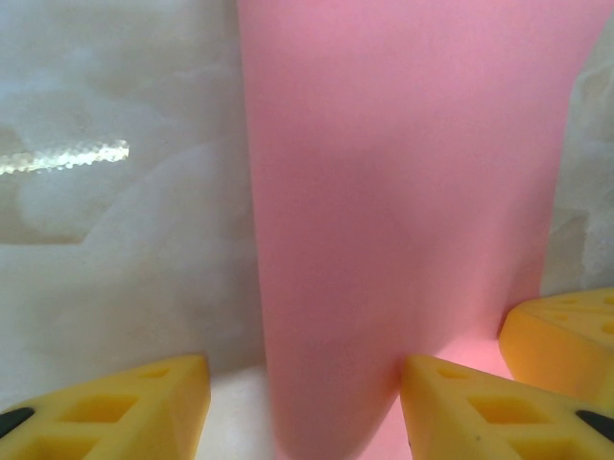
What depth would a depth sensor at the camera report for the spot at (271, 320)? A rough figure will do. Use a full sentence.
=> From the lens, the spot at (271, 320) is about 9 cm away.
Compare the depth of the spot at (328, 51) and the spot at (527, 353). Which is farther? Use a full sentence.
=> Of the spot at (328, 51) and the spot at (527, 353), the more remote from the camera is the spot at (527, 353).
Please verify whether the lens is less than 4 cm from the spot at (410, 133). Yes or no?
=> No
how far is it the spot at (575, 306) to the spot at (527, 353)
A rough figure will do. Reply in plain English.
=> Straight-line distance, the spot at (575, 306) to the spot at (527, 353): 2 cm.
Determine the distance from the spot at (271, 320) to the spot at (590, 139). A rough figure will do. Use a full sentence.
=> Taking depth into account, the spot at (271, 320) and the spot at (590, 139) are 10 cm apart.
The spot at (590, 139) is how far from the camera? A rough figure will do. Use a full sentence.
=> Looking through the camera, the spot at (590, 139) is about 10 cm away.
